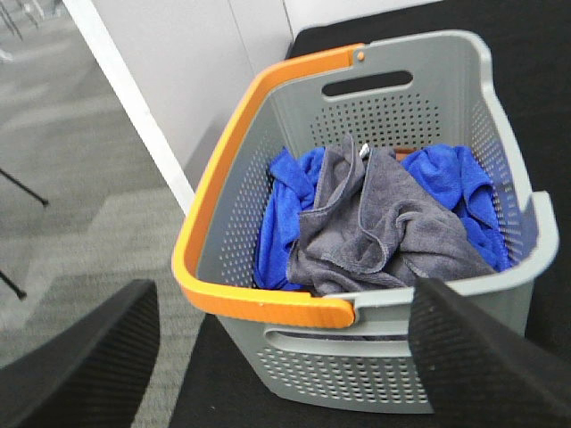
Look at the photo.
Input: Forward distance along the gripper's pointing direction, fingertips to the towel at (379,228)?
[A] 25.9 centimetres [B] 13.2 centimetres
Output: A
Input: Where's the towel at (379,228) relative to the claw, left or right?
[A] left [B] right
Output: B
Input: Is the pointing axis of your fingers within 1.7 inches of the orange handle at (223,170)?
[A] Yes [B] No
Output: B
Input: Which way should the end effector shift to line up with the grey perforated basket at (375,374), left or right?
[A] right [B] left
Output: A
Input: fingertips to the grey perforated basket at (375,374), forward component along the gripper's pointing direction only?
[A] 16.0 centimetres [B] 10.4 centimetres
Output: A
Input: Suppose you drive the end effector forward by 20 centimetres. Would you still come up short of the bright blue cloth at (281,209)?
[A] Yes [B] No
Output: A
